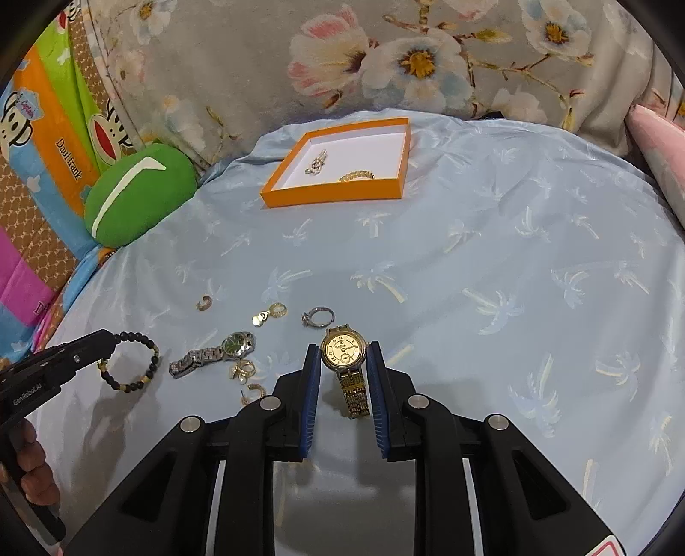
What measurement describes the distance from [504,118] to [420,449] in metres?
0.61

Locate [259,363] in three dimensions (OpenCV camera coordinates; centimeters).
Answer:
(-6.3, 5.6, 18.5)

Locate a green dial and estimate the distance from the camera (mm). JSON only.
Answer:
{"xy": [236, 345], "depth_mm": 193}

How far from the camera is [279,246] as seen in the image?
294 mm

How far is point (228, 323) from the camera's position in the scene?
0.729 feet

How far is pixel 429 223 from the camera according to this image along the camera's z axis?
0.857 feet

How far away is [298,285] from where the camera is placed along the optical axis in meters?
0.24

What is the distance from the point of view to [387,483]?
0.11 m

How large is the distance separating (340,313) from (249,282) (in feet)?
0.36

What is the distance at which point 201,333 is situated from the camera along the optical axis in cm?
22.0

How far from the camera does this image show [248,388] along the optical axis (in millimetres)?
170

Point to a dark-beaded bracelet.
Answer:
(133, 364)

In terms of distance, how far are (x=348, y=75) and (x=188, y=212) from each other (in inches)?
16.87

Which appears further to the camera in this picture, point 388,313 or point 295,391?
point 388,313

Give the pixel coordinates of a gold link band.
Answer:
(345, 349)

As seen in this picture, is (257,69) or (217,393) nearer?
(217,393)

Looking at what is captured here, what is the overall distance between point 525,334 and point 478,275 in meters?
0.07

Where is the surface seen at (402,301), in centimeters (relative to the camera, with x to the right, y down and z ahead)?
(4.4, 1.1, 19.8)

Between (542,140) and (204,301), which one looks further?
(542,140)

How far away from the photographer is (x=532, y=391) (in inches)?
4.76
